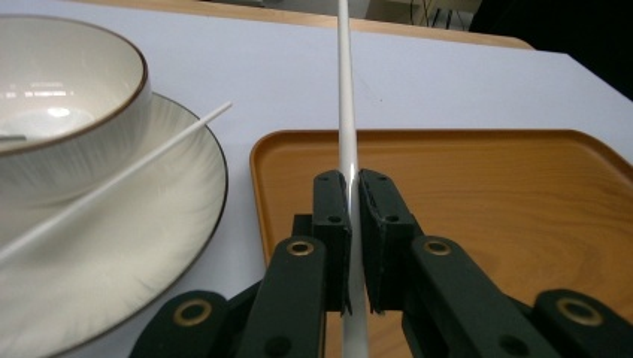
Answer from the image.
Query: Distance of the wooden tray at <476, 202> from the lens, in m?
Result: I'd say 0.255 m.
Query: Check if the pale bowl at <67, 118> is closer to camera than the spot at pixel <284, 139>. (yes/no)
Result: yes
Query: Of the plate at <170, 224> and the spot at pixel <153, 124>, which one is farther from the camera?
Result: The spot at pixel <153, 124>.
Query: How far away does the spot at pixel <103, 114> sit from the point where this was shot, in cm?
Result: I'd say 20.1 cm.
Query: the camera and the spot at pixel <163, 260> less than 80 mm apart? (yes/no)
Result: no
